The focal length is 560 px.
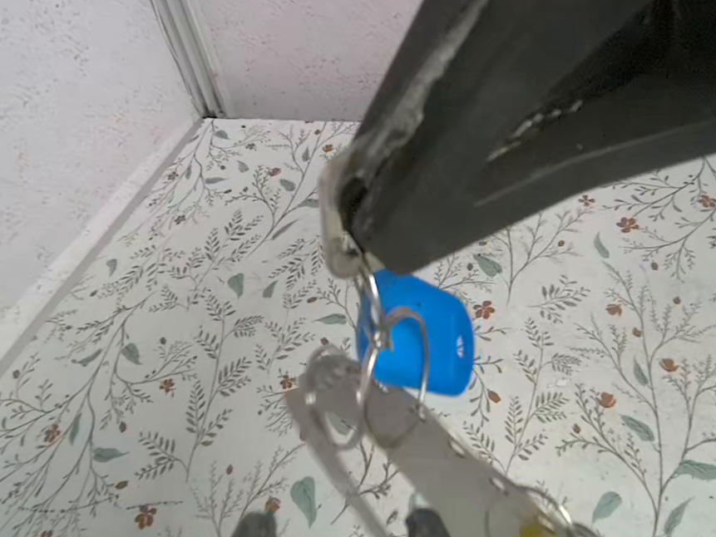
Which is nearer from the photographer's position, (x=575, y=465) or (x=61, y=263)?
(x=575, y=465)

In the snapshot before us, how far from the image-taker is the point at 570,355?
457mm

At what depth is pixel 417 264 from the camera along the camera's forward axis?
0.294ft

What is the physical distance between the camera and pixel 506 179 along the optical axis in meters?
0.09

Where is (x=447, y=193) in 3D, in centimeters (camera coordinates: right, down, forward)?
(1.3, -1.0, 8.1)

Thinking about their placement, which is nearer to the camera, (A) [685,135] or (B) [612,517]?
(A) [685,135]

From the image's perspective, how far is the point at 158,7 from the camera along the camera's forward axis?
2.433 ft

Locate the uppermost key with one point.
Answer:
(417, 332)

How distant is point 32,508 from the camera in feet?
1.50

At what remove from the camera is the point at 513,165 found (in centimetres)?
8.7

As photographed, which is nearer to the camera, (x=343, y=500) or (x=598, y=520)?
(x=598, y=520)

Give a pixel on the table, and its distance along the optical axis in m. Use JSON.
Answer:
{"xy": [667, 417], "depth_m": 0.413}

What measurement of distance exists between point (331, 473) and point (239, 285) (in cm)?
21.9

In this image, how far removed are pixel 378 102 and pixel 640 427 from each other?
407mm

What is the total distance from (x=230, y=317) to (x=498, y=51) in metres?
0.51

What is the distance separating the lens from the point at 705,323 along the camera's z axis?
17.85 inches

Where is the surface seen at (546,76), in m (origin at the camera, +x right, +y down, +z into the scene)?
(0.024, -0.023, 0.070)

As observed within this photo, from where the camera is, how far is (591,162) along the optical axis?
0.288 ft

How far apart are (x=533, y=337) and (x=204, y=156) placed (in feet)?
1.59
